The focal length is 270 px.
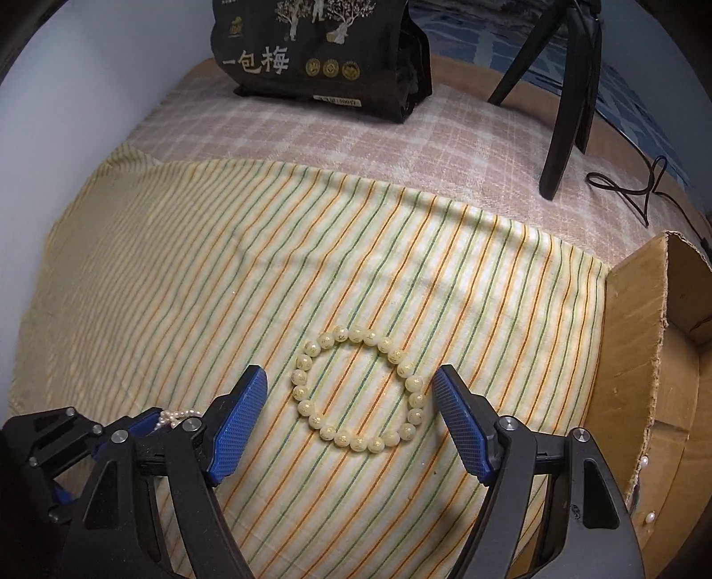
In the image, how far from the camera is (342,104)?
0.622ft

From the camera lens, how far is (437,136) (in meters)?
0.175

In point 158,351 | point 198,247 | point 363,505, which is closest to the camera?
point 363,505

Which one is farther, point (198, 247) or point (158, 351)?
point (198, 247)

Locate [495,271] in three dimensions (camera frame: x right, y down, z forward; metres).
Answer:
(0.076, -0.013, 0.129)

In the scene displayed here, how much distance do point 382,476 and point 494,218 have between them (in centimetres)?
14.4

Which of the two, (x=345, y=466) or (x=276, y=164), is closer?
(x=345, y=466)

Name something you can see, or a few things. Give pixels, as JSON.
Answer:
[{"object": "pale green bead bracelet", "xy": [358, 390]}, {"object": "cable", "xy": [637, 192]}, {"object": "open cardboard box", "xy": [641, 356]}]

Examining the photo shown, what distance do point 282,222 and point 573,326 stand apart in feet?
0.586

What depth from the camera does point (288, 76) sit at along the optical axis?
18.2 centimetres

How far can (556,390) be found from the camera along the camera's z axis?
103mm

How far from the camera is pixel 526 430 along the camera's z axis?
0.213 feet

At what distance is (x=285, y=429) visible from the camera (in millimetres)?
116

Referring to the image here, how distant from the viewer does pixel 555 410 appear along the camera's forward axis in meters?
0.100

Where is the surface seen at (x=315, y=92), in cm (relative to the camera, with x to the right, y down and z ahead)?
(-3.0, -17.5, 18.7)

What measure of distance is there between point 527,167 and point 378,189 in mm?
122

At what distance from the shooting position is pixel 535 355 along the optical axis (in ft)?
0.367

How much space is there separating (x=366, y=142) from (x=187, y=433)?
0.199m
